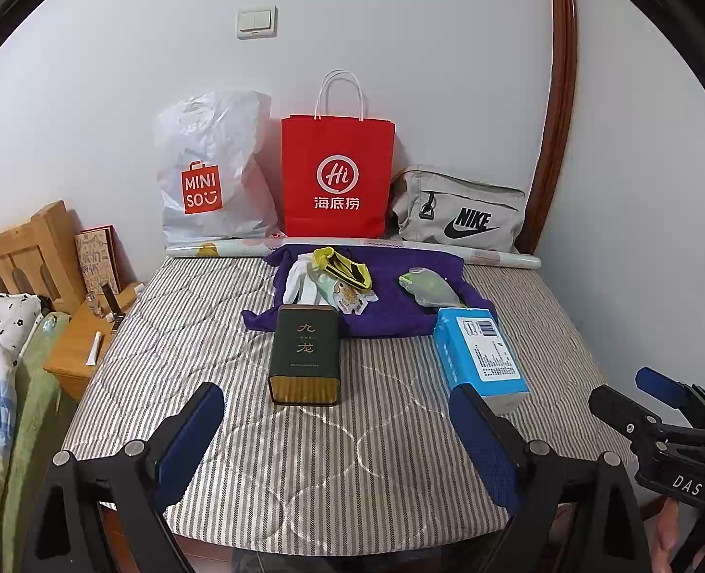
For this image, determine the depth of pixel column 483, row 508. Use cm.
23.9 centimeters

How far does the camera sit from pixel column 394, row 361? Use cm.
41.1 centimeters

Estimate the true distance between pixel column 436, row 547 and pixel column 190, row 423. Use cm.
30.7 centimeters

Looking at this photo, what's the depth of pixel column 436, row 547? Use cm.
21.2 centimeters

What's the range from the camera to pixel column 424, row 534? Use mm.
218 millimeters

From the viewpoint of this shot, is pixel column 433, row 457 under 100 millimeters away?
No

